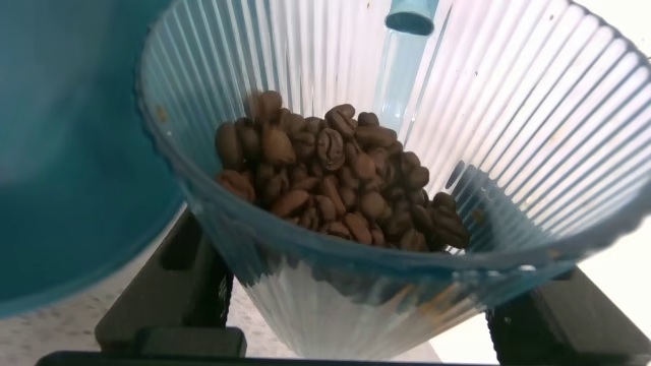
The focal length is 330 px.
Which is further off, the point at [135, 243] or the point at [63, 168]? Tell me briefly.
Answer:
I think the point at [63, 168].
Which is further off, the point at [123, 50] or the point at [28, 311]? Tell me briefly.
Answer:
I think the point at [123, 50].
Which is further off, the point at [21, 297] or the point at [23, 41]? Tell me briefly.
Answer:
I think the point at [23, 41].
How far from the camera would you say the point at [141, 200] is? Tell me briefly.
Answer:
Around 5.3in.
